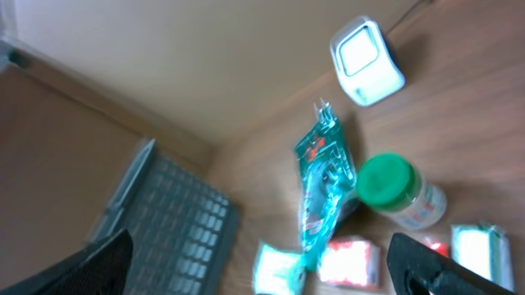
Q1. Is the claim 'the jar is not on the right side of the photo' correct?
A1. no

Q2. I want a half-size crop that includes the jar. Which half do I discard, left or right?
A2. left

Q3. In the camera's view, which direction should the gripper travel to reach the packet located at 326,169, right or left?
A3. right

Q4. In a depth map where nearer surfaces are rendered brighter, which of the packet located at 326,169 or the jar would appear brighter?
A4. the jar

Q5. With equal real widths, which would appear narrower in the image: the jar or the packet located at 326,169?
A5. the packet

